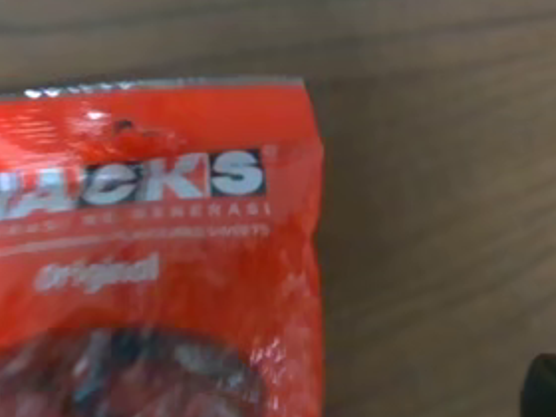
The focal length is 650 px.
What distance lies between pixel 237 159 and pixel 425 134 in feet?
0.226

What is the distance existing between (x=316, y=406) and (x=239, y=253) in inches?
1.69

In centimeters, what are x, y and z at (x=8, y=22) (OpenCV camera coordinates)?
(-9.4, -6.5, 21.5)

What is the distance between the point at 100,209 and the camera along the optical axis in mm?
168

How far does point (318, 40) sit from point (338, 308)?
9.2cm

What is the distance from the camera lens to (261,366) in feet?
0.518

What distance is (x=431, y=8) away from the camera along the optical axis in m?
0.230

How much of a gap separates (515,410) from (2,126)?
16.6 cm

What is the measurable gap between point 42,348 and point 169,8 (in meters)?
0.126

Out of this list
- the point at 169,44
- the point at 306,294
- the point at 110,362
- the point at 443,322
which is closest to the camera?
the point at 110,362

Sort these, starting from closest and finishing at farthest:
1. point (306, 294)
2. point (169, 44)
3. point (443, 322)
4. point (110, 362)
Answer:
point (110, 362)
point (306, 294)
point (443, 322)
point (169, 44)

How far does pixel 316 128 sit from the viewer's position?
7.83 inches

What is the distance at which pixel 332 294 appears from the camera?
196 millimetres

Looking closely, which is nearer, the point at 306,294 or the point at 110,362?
the point at 110,362

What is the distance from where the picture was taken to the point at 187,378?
15.2cm

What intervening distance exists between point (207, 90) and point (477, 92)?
0.093 metres

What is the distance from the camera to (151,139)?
0.182 m

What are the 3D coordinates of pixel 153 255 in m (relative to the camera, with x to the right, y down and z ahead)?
(-0.032, 0.012, 0.163)

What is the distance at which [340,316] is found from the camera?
0.194 m

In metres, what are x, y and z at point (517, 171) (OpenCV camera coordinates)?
(0.077, -0.012, 0.213)

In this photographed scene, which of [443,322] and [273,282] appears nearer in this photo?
[273,282]

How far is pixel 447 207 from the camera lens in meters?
0.207
